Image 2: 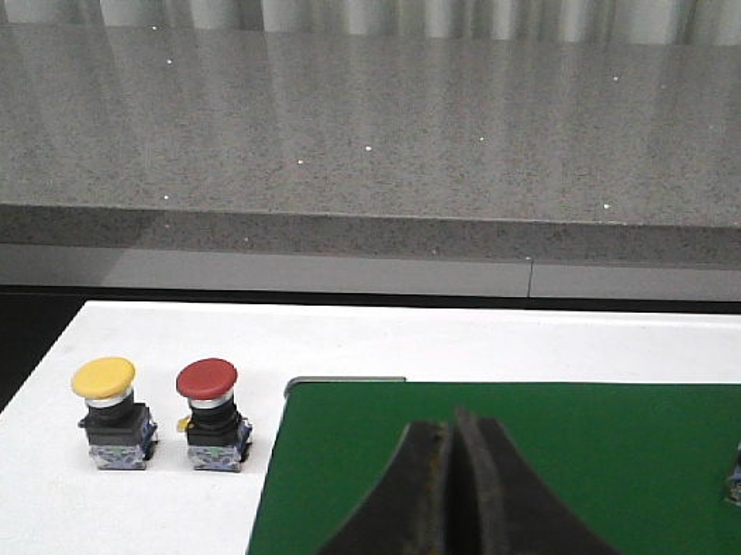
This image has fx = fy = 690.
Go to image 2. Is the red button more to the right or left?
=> Left
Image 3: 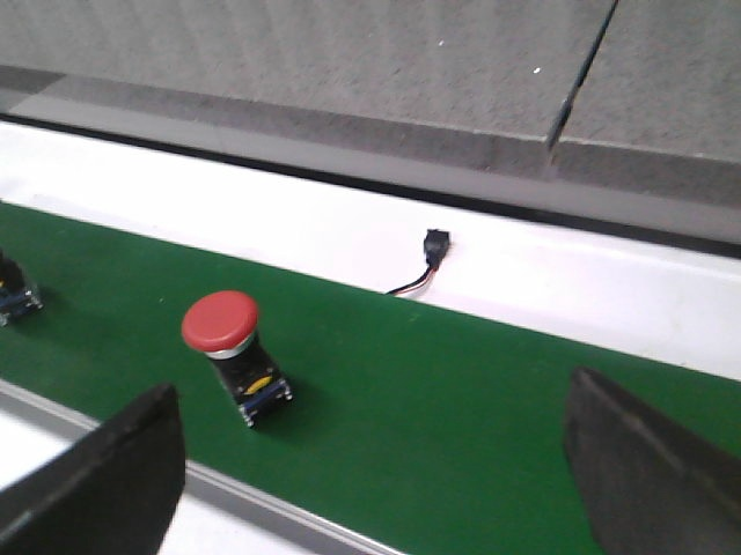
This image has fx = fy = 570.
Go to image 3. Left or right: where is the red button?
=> Left
